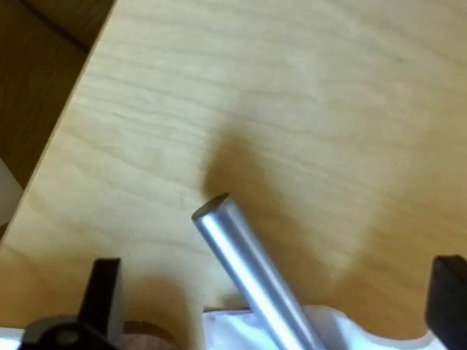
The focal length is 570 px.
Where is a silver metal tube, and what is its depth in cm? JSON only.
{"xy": [217, 219], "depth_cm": 25.5}
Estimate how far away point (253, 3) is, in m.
0.27
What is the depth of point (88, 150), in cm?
26.5
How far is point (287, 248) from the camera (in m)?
0.28
